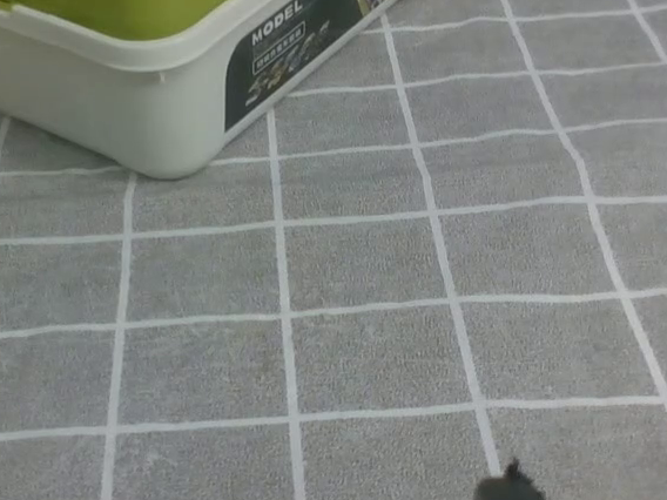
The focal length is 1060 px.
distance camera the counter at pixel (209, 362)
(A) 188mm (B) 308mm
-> (B)
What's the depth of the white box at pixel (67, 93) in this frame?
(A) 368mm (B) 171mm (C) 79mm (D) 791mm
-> (A)
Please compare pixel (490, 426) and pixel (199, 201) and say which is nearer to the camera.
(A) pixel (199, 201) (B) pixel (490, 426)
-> (B)
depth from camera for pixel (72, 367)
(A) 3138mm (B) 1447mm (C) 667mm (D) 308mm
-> (D)
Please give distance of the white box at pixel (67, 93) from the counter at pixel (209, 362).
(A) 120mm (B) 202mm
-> (A)
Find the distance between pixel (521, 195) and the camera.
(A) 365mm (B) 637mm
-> (A)
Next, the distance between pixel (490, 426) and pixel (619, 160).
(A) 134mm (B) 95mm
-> (A)
